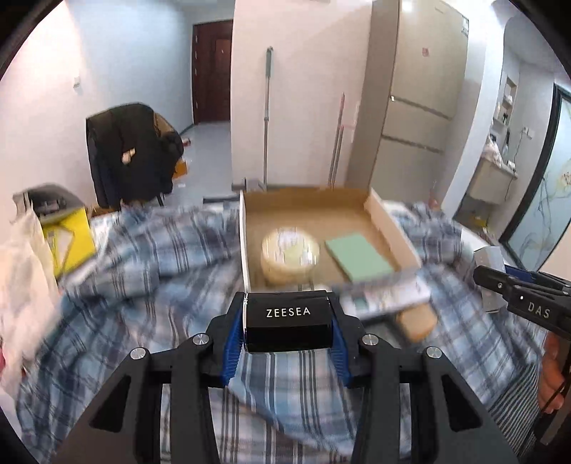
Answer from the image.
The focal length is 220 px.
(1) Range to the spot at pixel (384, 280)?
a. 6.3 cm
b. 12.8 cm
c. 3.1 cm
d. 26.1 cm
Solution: d.
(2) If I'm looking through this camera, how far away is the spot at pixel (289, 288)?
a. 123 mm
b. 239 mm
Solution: b.
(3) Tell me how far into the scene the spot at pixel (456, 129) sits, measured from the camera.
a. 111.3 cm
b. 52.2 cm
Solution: a.
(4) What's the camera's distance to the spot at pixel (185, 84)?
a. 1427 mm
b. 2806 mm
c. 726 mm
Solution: b.
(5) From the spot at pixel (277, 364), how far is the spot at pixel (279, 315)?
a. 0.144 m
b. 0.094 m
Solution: a.
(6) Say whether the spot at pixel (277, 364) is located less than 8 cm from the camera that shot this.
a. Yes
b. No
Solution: b.
